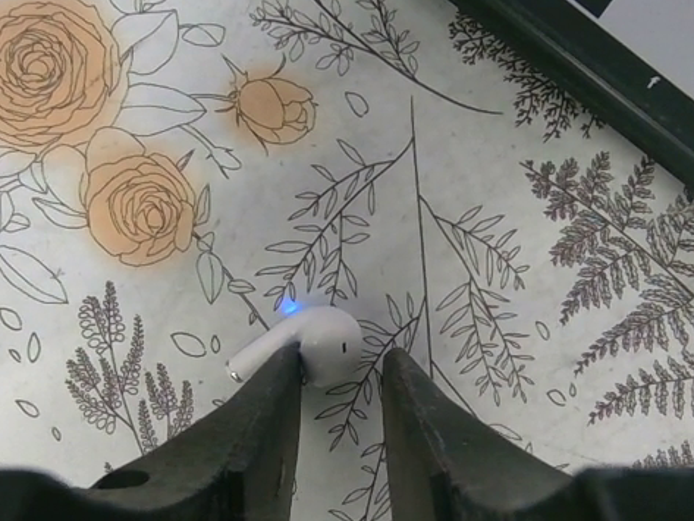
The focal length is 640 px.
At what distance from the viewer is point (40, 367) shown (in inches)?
5.82

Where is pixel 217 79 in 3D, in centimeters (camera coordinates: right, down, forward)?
(-3.1, -4.3, 15.4)

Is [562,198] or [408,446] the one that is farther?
[562,198]

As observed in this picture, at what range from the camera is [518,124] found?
0.16m

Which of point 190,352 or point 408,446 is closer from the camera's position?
point 408,446

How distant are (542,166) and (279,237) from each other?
67 mm

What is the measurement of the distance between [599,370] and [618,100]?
6.4 centimetres

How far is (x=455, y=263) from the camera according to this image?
155 millimetres

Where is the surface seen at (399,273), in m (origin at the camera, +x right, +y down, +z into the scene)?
(0.013, 0.003, 0.154)

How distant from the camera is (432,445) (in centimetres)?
8.7

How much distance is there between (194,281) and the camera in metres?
0.15

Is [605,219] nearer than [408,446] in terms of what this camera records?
No

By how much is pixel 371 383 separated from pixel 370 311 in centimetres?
1.7

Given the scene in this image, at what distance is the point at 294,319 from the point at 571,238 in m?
0.07

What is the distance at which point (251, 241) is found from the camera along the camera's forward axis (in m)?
0.15

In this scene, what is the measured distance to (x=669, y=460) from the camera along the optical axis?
0.511 feet

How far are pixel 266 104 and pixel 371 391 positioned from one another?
0.241 ft

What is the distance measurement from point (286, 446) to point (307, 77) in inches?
3.52

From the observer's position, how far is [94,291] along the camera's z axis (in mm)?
150

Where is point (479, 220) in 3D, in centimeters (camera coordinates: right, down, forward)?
(3.2, -1.0, 15.6)

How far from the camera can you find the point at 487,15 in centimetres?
14.4
